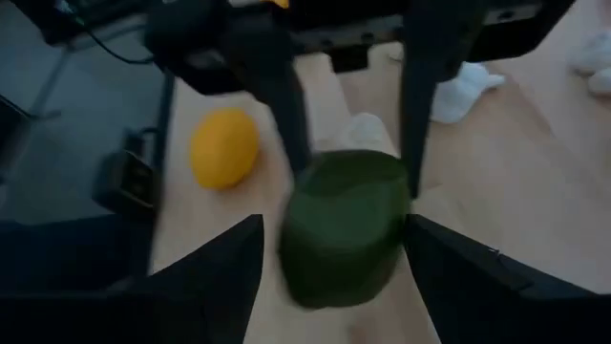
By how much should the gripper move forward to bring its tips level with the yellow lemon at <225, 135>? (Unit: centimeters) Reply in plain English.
15.5 centimetres forward.
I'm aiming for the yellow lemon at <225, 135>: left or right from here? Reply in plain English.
My answer: left.
